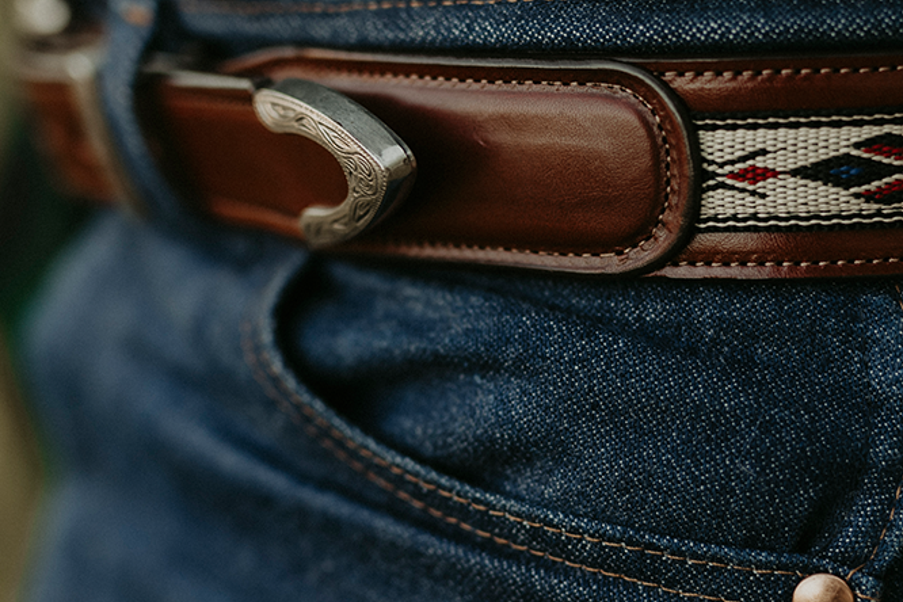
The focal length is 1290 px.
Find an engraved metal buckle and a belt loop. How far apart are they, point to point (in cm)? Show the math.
Engraved metal buckle: at (328, 130), depth ≈ 26.6 cm
Belt loop: at (122, 98), depth ≈ 31.2 cm
Gap in the image plane ≈ 5.8 cm
Depth gap = 31.2 - 26.6 = 4.6 cm
Distance = √(gap in the image plane² + depth gap²) = √(5.8² + 4.6²) = 7.4 cm
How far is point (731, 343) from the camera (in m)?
0.260
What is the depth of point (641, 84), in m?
0.250
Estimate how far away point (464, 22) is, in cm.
26.7
